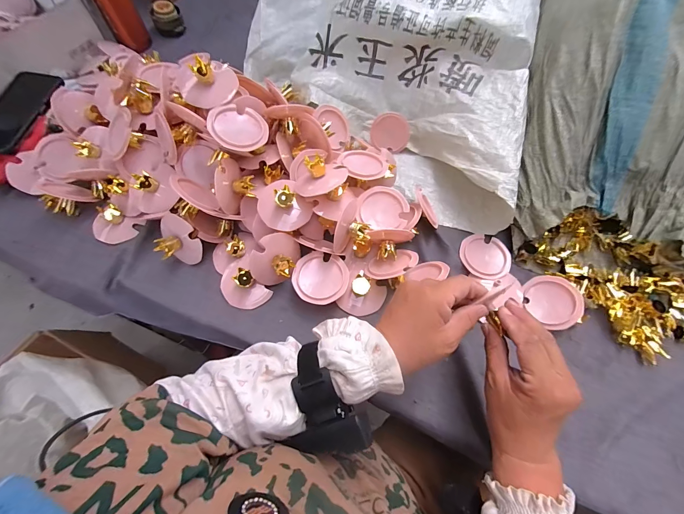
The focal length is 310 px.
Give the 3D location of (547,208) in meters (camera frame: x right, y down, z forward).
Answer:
(0.302, -0.072, 0.458)

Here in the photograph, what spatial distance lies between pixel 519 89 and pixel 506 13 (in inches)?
5.19

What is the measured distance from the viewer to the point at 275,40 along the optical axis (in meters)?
0.622

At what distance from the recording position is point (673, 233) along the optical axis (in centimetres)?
43.1

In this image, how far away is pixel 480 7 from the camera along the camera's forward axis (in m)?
0.522

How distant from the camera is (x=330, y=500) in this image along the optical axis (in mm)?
233

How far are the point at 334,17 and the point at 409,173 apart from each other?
0.312 m

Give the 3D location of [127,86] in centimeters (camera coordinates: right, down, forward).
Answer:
(-32.0, -25.5, 46.5)

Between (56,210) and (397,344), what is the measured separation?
0.576 m

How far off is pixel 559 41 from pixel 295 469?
0.660 metres

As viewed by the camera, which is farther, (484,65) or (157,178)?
(484,65)

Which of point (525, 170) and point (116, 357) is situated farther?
point (116, 357)

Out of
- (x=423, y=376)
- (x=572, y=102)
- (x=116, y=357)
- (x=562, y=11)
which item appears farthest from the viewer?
(x=116, y=357)

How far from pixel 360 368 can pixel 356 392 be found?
0.067 ft

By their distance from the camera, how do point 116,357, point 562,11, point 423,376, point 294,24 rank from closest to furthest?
point 423,376 → point 562,11 → point 294,24 → point 116,357

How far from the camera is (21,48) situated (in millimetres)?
593

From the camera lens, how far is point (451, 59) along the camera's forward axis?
0.556 meters

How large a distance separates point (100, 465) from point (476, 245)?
1.633 feet

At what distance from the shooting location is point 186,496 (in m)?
0.214

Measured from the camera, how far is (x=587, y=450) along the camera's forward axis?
38.1 cm

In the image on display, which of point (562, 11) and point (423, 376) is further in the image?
point (562, 11)

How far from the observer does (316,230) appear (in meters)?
0.474

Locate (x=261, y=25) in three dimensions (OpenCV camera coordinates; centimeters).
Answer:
(-15.6, -44.9, 60.5)
